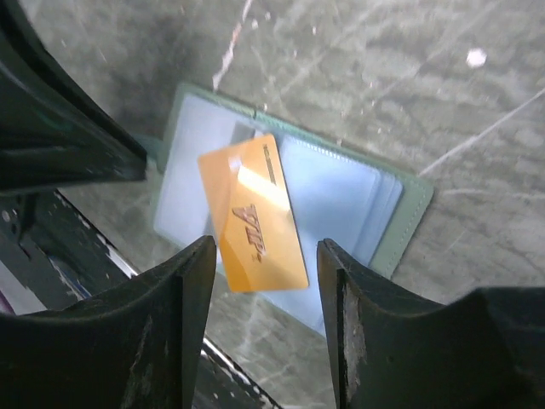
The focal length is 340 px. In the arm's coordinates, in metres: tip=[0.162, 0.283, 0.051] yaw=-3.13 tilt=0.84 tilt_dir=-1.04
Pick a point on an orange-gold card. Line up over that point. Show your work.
Orange-gold card: pixel (241, 175)
Spot straight below the gripper: (305, 223)
Offset right in the picture ≈ -0.040 m
Offset up in the picture ≈ 0.024 m
Picture right, in the arm's axes = (cos(yaw), sin(yaw)) = (cos(-3.13), sin(-3.13)) = (-1.000, -0.012)
Picture up, in the arm's axes = (-sin(yaw), cos(yaw)) = (0.012, -1.000)
Move = offset right × picture right + offset up × picture up = -0.040 × (-1.000, -0.012) + 0.024 × (0.012, -1.000) = (0.040, -0.024) m
Target = tip + move = (0.162, 0.283) + (0.040, -0.024) = (0.202, 0.259) m
Distance to move = √(0.040² + (-0.024)²) = 0.047 m
Lined up before moving (within 0.02 m)? 0.047 ≥ 0.02, so no
